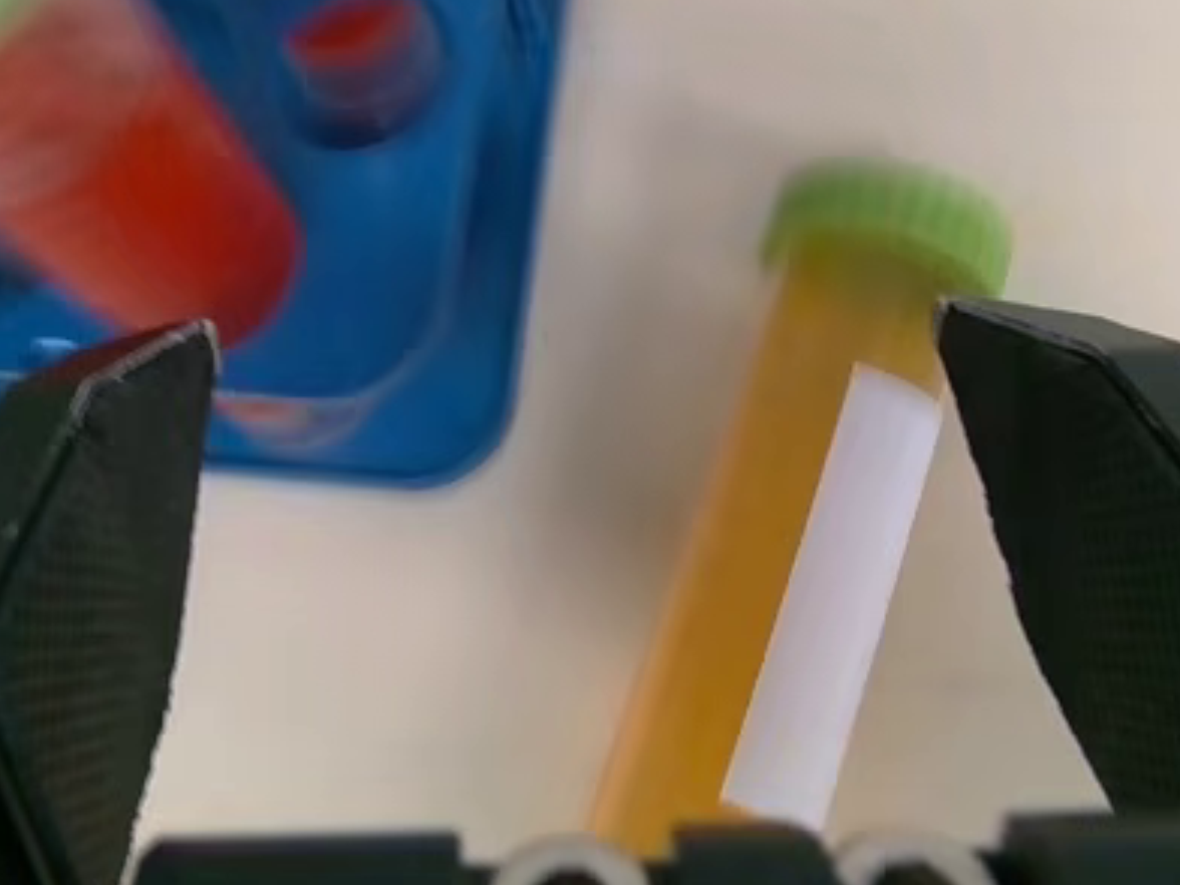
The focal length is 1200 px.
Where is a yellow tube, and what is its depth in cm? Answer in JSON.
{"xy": [871, 242], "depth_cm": 16.6}
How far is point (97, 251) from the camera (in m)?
0.134
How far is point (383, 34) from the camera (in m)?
0.175
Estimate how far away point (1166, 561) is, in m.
0.072
